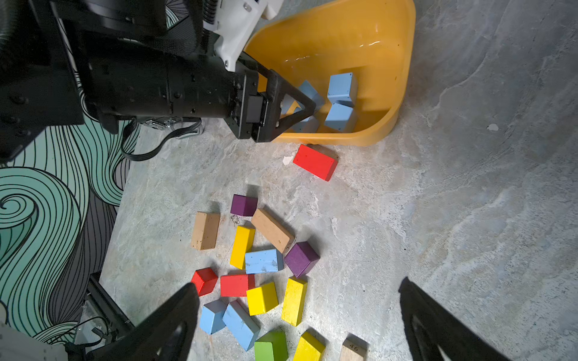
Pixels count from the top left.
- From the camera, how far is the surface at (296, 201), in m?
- Its depth is about 0.305 m.
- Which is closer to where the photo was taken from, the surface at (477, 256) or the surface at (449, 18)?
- The surface at (477, 256) is nearer.
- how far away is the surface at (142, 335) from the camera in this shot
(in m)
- It's 0.067 m away.
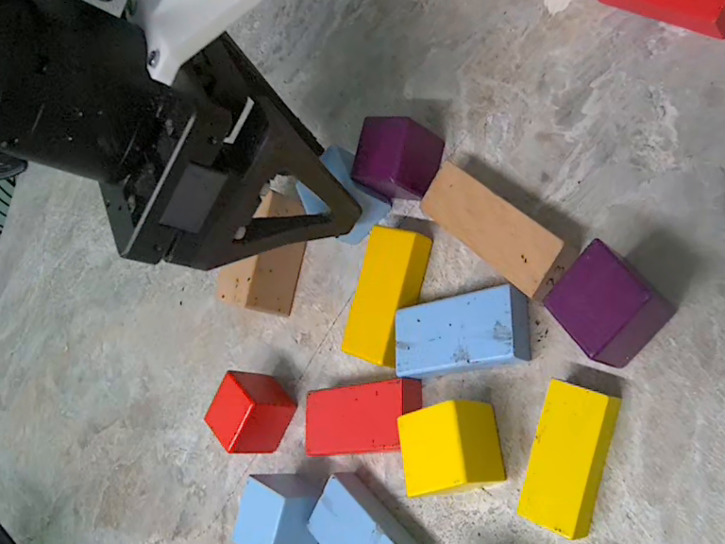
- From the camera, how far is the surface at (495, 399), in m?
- Its depth is about 0.262 m.
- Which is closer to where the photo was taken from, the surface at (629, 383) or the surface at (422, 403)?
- The surface at (629, 383) is nearer.
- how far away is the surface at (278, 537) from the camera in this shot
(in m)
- It's 0.289 m away.
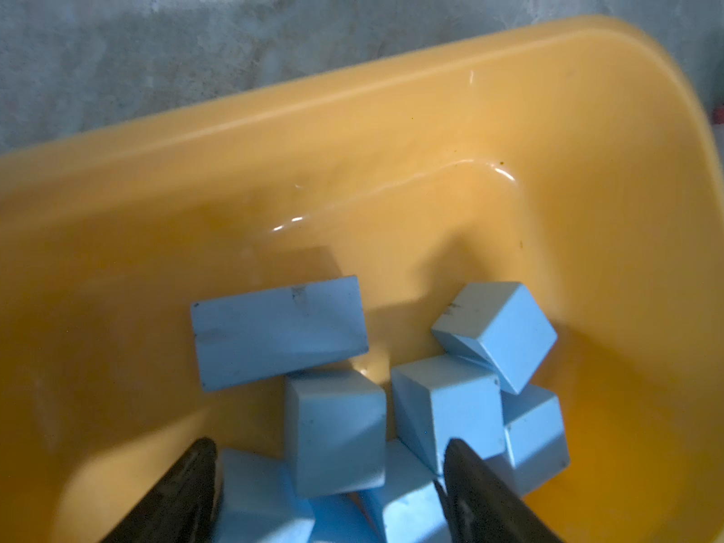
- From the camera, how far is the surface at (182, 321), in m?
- Its depth is about 0.108 m.
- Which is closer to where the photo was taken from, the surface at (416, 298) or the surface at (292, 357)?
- The surface at (292, 357) is nearer.
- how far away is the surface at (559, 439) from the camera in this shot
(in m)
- It's 0.137 m away.
